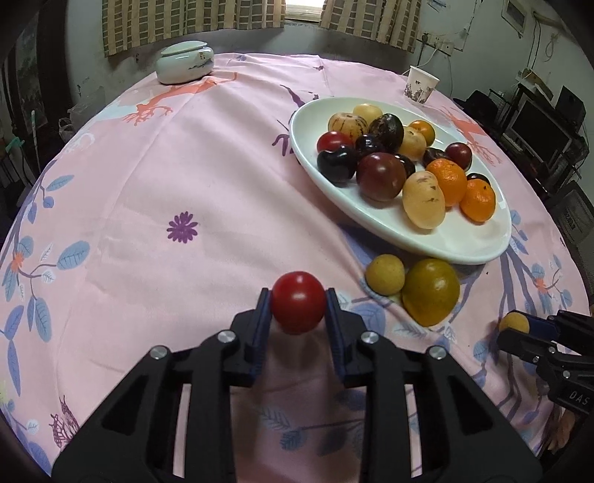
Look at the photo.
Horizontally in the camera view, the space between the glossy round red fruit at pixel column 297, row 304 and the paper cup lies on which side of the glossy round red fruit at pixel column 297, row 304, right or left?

Right

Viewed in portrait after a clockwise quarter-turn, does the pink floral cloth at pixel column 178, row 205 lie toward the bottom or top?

Top

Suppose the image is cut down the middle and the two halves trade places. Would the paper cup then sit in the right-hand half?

No

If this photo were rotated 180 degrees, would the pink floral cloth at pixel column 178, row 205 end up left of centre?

No

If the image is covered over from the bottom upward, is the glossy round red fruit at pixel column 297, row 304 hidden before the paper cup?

Yes

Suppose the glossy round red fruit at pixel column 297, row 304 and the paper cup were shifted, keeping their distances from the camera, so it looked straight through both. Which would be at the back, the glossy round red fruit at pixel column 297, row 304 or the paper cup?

The paper cup

